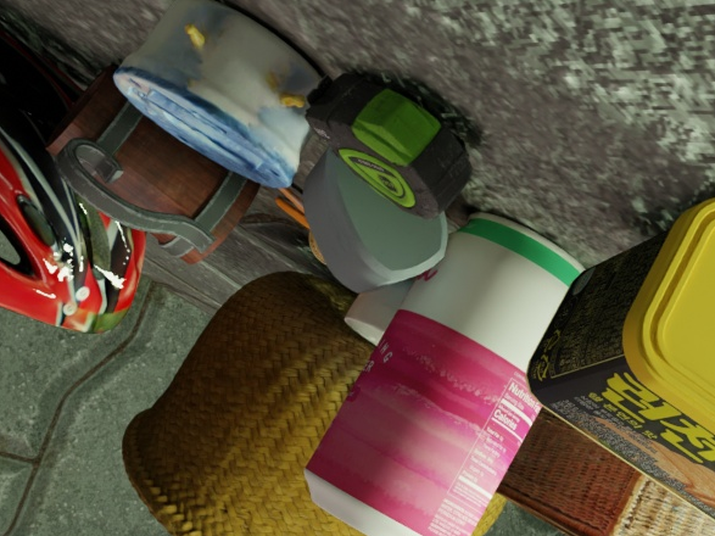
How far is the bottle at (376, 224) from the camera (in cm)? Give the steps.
Opposite edges: (305, 180), (442, 257)
Actual span ≈ 8.1 cm
Span in pixels = sqrt((442 - 305)^2 + (257 - 180)^2) = 157 px
Focal length ≈ 1120 px
Depth = focal length * actual span / span in pixels = 1120 * 8.1 / 157 = 57.8 cm
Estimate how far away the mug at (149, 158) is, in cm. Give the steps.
Opposite edges: (69, 113), (227, 237)
Actual span ≈ 12.4 cm
Span in pixels = sqrt((227 - 69)^2 + (237 - 113)^2) = 201 px
Depth = focal length * actual span / span in pixels = 1120 * 12.4 / 201 = 69.1 cm
